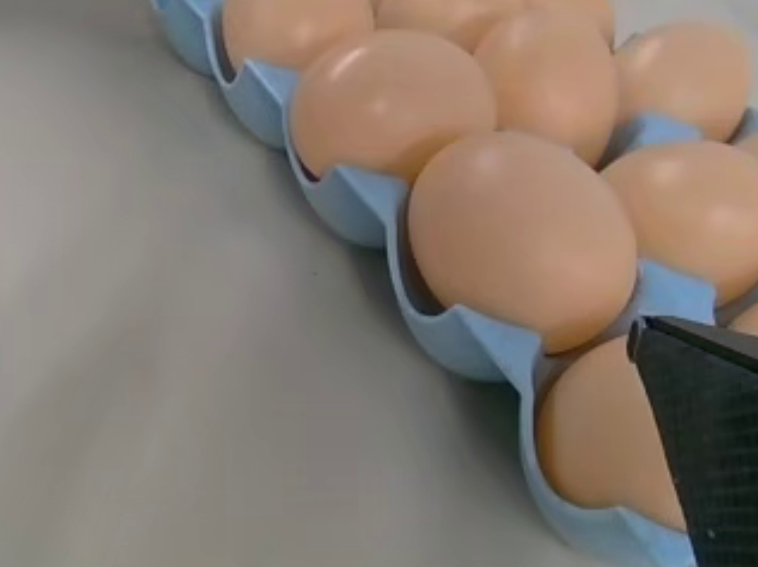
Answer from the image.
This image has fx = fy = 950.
[request] Is the smooth tan-orange egg at x=517, y=228 more than 3 cm wide, edge to edge? (Y/N)
[reply] Y
[request] how far away is the egg carton at x=359, y=204 from the smooth tan-orange egg at x=517, y=228
Answer in a sentence.
[reply] In the real scene, the smooth tan-orange egg at x=517, y=228 and the egg carton at x=359, y=204 are separated by 3.9 cm, point to point.
[request] How far does the camera sit from the egg carton at x=359, y=204? Answer in a sentence.
[reply] The egg carton at x=359, y=204 has a depth from the camera of 21.4 cm.
